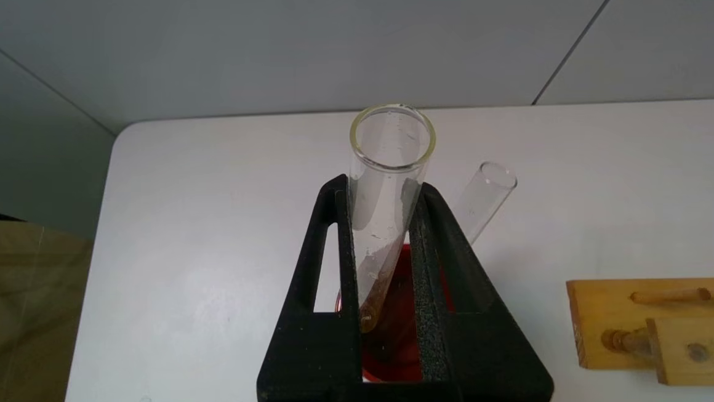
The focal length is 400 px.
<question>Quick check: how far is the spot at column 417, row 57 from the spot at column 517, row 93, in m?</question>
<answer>0.106 m</answer>
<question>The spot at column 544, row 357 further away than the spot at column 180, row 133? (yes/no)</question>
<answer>no</answer>
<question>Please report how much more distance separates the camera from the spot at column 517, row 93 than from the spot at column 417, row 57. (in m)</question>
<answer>0.048 m</answer>
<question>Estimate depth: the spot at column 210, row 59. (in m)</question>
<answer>0.297 m</answer>
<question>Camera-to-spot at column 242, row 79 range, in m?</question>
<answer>0.325 m</answer>
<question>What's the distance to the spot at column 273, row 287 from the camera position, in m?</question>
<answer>0.325 m</answer>
